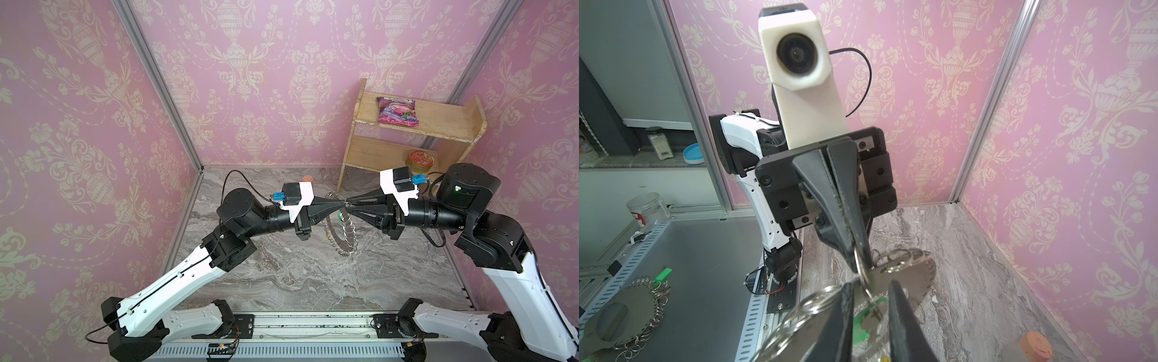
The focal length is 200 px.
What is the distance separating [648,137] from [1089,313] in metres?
1.511

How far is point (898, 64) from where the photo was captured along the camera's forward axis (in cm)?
67.5

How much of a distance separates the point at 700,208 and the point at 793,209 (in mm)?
877

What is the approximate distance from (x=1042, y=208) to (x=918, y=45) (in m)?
0.627

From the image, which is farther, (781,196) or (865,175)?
(865,175)

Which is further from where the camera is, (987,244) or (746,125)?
(987,244)

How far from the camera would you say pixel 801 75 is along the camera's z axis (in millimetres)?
126

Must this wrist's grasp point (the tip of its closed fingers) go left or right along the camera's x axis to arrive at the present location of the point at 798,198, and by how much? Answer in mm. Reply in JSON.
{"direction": "left", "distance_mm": 56}

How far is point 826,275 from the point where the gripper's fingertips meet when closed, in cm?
60.3

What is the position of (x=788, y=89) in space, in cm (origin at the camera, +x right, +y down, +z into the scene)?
(-5.2, -5.2, 12.9)

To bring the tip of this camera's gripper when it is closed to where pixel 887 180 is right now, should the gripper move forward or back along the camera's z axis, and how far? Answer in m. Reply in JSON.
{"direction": "forward", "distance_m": 0.090}

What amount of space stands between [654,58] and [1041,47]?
121.7 cm

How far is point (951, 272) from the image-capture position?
0.683m

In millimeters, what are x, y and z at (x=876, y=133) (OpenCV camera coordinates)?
(5, -34, 173)

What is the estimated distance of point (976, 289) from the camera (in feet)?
2.116

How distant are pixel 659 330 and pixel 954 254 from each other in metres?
0.854

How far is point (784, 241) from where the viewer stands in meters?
0.520

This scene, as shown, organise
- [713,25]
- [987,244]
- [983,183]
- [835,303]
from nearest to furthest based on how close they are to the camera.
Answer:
[835,303], [713,25], [987,244], [983,183]

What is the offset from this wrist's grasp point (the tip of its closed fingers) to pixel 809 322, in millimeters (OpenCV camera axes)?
(-31, 21, 12)

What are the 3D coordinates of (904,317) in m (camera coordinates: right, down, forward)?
(0.012, 0.046, 0.070)

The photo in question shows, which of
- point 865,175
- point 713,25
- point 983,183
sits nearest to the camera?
point 865,175

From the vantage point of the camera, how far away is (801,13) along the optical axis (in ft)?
0.372

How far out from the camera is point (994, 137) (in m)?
0.818

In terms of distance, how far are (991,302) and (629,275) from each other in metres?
1.052

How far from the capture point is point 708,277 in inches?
23.09

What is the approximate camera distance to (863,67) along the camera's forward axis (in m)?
0.660
